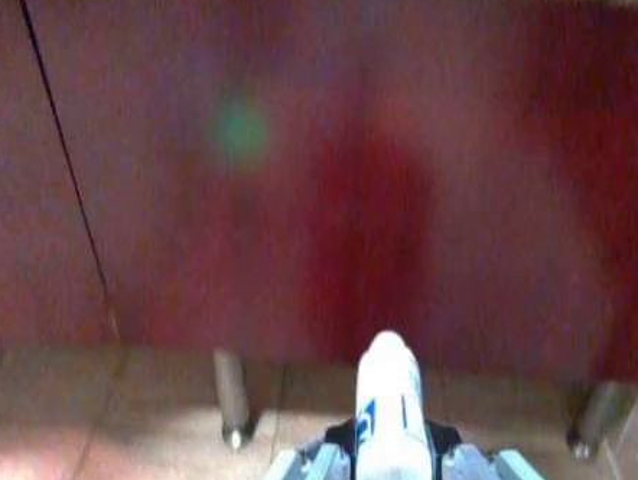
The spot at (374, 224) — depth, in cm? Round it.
55 cm or so.
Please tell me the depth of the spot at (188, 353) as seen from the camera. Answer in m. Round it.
0.93 m or so.
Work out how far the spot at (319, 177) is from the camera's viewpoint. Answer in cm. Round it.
Roughly 53 cm from the viewpoint.
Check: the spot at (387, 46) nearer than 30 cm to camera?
No
